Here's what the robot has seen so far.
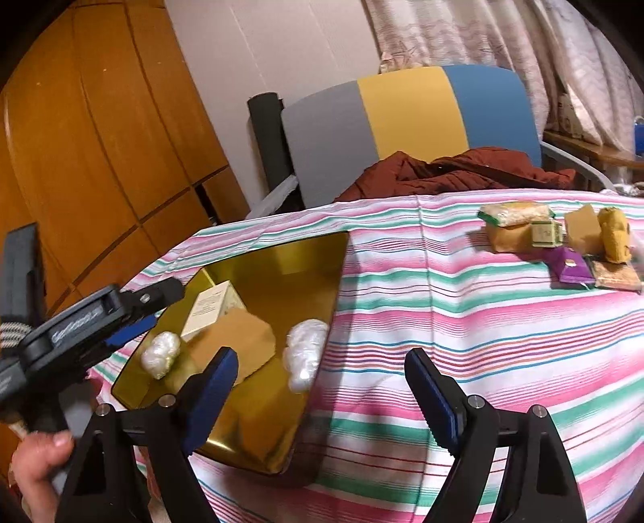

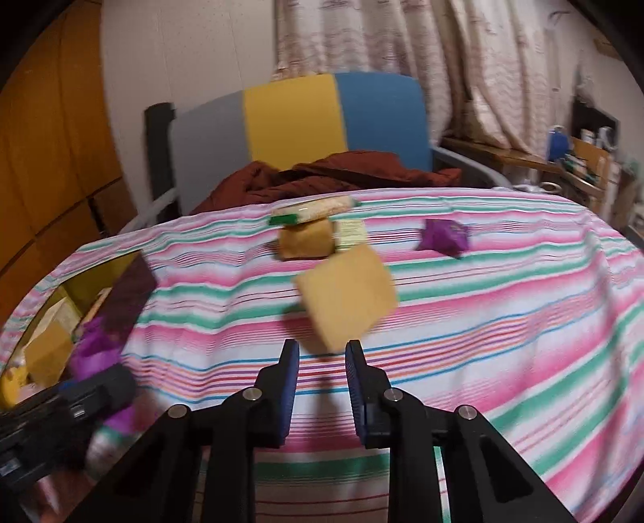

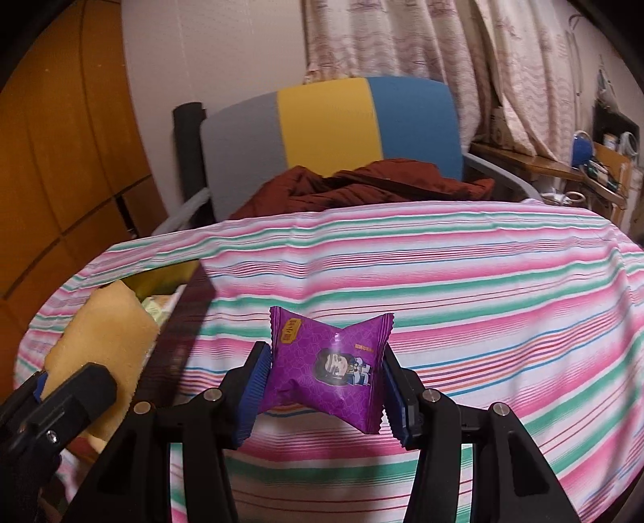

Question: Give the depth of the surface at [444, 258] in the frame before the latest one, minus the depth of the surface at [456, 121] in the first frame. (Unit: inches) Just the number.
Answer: -17.7

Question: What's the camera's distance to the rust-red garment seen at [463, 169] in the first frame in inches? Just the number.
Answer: 19.4

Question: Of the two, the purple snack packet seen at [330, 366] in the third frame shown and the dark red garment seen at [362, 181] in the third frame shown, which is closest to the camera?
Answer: purple snack packet

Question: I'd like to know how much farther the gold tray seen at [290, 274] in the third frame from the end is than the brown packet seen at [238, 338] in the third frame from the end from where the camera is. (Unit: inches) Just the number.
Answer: 5.9

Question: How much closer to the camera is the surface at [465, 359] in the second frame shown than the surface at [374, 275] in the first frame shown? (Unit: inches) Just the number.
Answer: 5.8

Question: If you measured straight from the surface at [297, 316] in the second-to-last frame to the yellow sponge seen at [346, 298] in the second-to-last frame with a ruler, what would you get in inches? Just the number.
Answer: 2.2

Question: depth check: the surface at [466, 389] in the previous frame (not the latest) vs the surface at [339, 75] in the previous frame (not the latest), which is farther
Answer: surface at [339, 75] in the previous frame (not the latest)

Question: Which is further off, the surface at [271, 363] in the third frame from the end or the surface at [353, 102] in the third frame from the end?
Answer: surface at [353, 102] in the third frame from the end

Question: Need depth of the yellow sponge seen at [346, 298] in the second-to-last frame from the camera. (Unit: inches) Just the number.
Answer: 6.5

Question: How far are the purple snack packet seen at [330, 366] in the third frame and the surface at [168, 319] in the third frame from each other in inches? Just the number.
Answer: 7.3

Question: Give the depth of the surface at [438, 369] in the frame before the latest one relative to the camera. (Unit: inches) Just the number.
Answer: 5.9

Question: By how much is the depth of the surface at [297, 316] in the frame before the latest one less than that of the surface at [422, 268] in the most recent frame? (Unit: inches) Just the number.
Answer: 3.1

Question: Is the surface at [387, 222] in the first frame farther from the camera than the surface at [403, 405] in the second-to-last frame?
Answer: Yes

